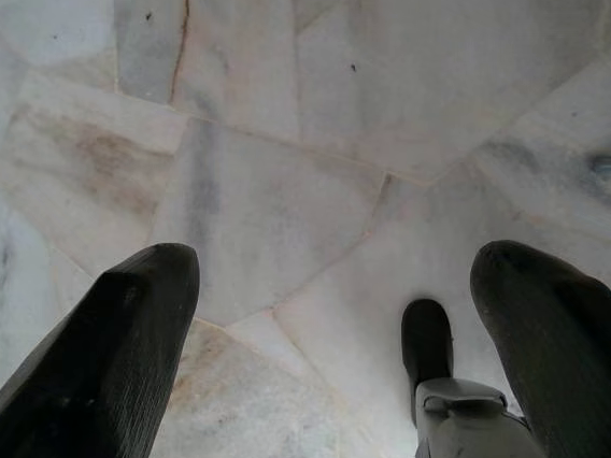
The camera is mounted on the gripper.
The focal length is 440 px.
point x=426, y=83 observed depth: 70 cm.
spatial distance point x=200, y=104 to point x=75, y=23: 31 cm.
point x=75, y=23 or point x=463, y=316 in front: Point x=463, y=316.
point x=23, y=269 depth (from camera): 78 cm.
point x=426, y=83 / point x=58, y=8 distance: 70 cm.
